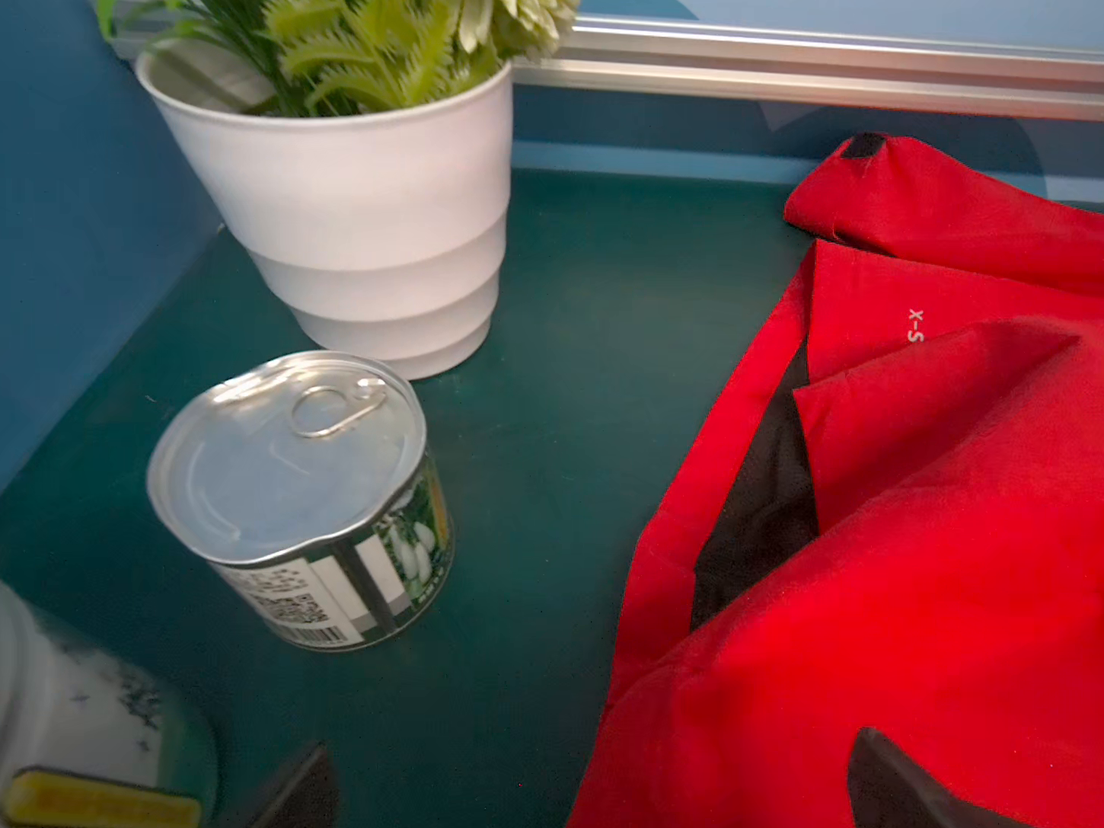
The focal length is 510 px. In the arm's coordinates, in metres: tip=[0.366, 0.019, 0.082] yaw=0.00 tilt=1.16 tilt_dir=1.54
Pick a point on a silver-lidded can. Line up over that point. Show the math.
Silver-lidded can: at (299, 466)
Spot straight below the gripper: (566, 814)
Offset right in the picture ≈ -0.078 m
Offset up in the picture ≈ 0.071 m
Picture right, in the arm's axes = (cos(yaw), sin(yaw)) = (cos(0.00), sin(0.00)) = (1.000, 0.000)
Picture up, in the arm's axes = (-sin(yaw), cos(yaw)) = (0.000, 1.000)
Move = offset right · picture right + offset up · picture up = -0.078 · (1.000, 0.000) + 0.071 · (0.000, 1.000) = (-0.078, 0.071) m
Goal = tip + move = (0.366, 0.019) + (-0.078, 0.071) = (0.288, 0.090) m
Length of the move = √((-0.078)² + 0.071²) = 0.105 m
Lined up before the move (within 0.02 m)? 0.105 ≥ 0.02, so no
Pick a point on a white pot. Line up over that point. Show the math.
White pot: at (371, 220)
Spot straight below the gripper: (566, 814)
Offset right in the picture ≈ -0.070 m
Offset up in the picture ≈ 0.149 m
Picture right, in the arm's axes = (cos(yaw), sin(yaw)) = (cos(0.00), sin(0.00)) = (1.000, 0.000)
Picture up, in the arm's axes = (-sin(yaw), cos(yaw)) = (0.000, 1.000)
Move = offset right · picture right + offset up · picture up = -0.070 · (1.000, 0.000) + 0.149 · (0.000, 1.000) = (-0.070, 0.149) m
Goal = tip + move = (0.366, 0.019) + (-0.070, 0.149) = (0.296, 0.168) m
Length of the move = √((-0.070)² + 0.149²) = 0.165 m
Lined up before the move (within 0.02 m)? 0.165 ≥ 0.02, so no
